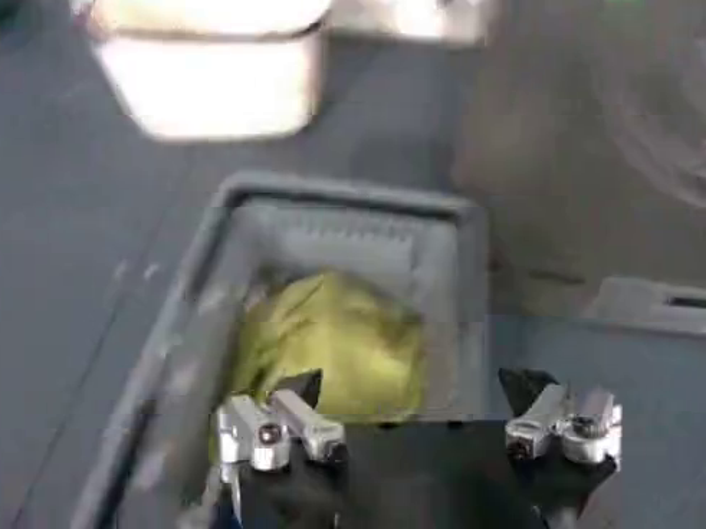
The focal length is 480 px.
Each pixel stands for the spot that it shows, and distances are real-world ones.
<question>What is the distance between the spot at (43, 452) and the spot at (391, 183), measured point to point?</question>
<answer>0.674 m</answer>
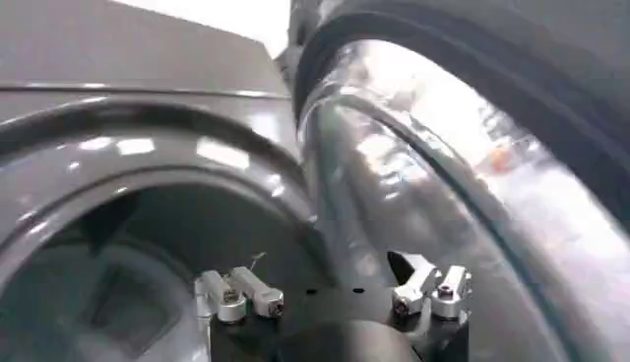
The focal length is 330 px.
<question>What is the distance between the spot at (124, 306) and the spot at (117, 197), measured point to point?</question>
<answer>0.112 m</answer>
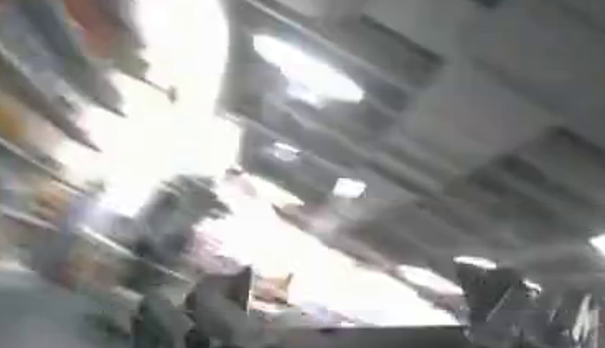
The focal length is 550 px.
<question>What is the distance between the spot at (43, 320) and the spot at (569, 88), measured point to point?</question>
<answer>3.752 m</answer>
